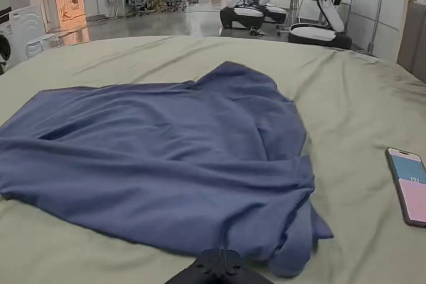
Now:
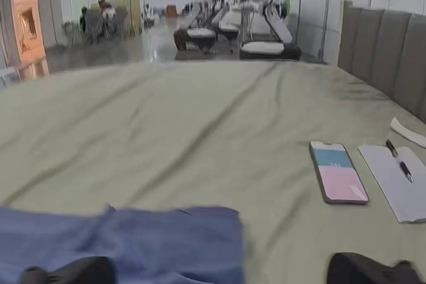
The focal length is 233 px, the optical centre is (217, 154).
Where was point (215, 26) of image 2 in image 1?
[262, 7]
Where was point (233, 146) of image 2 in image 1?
[307, 142]
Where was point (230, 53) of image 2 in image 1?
[277, 35]
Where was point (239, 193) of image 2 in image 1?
[319, 202]
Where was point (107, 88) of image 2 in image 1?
[155, 59]
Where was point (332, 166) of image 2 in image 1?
[411, 179]
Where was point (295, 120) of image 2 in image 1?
[368, 119]
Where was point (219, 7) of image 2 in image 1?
out of view
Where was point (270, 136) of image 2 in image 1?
[345, 134]
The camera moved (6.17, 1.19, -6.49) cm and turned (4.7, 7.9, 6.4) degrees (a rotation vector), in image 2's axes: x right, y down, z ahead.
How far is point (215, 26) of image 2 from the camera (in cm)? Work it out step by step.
Match in image 1: (262, 7)
Lens distortion: too large to triangulate
Estimated depth ~ 459.1 cm
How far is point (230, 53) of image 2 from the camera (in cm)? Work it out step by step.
Match in image 1: (277, 35)
Lens distortion: too large to triangulate
Estimated depth ~ 367.4 cm
